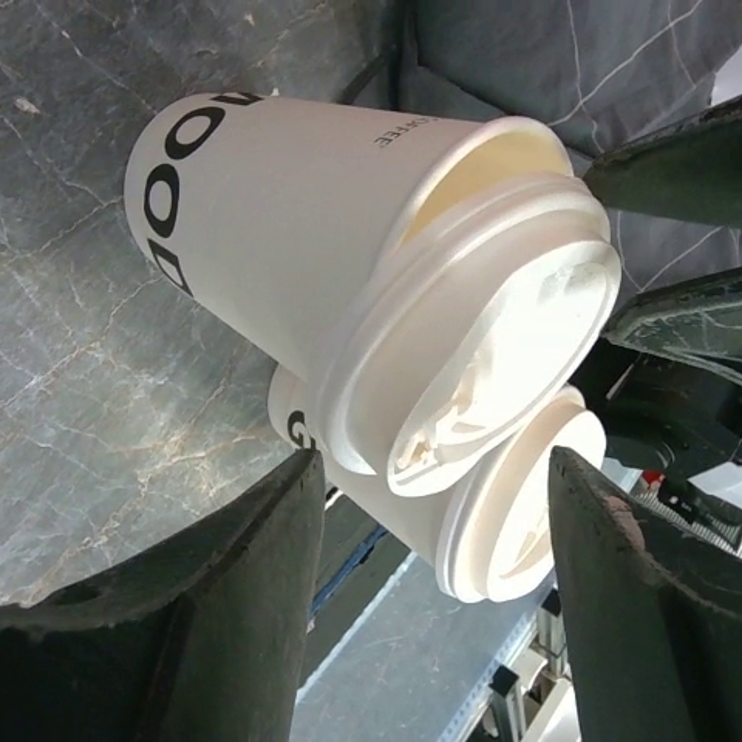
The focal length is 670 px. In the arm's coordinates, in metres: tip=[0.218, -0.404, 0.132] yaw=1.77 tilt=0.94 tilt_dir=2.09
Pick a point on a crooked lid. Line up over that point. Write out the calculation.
Crooked lid: at (487, 364)
Spot straight below the gripper: (127, 294)
Offset right in the image ≈ 0.014 m
Offset up in the image ≈ 0.020 m (as if seen from straight overhead; perspective puts the point's pixel below the landing spot)
Image right, in the arm's axes = (cos(yaw), sin(yaw)) = (cos(1.77), sin(1.77)) = (-0.198, 0.980)
Image up, in the arm's axes = (-sin(yaw), cos(yaw)) = (-0.980, -0.198)
Move = offset right × image right + offset up × image up = 0.014 × (-0.198, 0.980) + 0.020 × (-0.980, -0.198) = (-0.022, 0.010) m
Goal = tip + move = (0.218, -0.404) + (-0.022, 0.010) = (0.196, -0.394) m
Length of the move = √((-0.022)² + 0.010²) = 0.024 m
Lined up before the move (within 0.02 m)? 0.024 ≥ 0.02, so no
